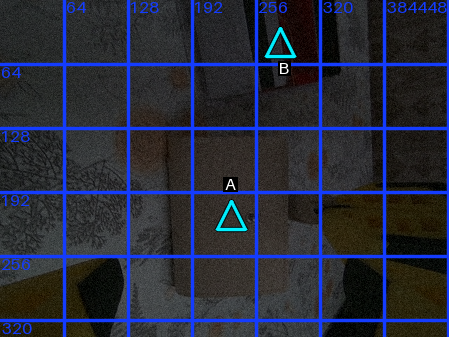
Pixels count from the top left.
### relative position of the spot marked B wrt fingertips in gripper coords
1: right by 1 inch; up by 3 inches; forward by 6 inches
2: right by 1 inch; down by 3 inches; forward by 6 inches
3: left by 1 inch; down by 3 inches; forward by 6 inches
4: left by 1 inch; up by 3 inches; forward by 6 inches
1

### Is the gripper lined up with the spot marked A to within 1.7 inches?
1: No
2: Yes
2

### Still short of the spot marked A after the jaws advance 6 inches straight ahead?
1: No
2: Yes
1

